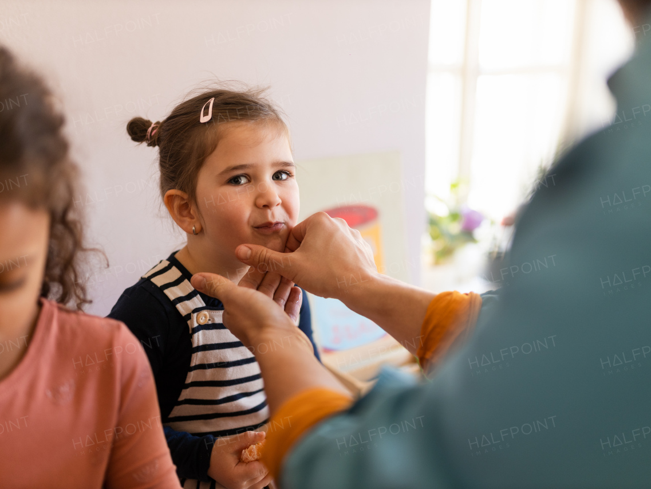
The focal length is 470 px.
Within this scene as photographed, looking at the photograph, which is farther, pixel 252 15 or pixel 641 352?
pixel 252 15

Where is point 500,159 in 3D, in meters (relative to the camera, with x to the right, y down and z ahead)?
(0.52, -0.25, 1.38)

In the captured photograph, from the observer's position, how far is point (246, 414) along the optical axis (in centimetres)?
66

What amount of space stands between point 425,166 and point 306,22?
0.46 m

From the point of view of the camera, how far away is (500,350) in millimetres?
328

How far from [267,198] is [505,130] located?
93 cm

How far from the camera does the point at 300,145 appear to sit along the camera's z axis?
83 cm

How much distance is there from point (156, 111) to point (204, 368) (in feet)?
1.15

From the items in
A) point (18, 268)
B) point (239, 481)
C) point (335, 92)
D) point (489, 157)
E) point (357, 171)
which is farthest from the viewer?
point (489, 157)

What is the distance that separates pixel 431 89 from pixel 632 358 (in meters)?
1.49

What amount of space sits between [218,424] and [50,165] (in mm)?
388

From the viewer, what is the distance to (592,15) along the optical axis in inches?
39.8

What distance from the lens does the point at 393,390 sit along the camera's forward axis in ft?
1.29

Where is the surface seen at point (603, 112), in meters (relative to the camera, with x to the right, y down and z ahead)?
(0.22, -0.11, 0.37)

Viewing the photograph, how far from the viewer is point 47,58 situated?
0.55m

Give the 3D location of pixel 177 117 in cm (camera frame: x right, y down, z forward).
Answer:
(-20, -17, 64)

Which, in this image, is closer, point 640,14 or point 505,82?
point 640,14

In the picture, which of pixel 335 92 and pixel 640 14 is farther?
pixel 335 92

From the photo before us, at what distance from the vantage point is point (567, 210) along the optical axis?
1.06 feet

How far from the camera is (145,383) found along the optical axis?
52cm

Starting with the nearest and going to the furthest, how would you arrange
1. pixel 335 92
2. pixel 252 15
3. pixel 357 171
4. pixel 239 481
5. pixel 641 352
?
pixel 641 352 → pixel 239 481 → pixel 252 15 → pixel 335 92 → pixel 357 171

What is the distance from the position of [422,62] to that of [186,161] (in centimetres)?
59

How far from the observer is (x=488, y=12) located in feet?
4.64
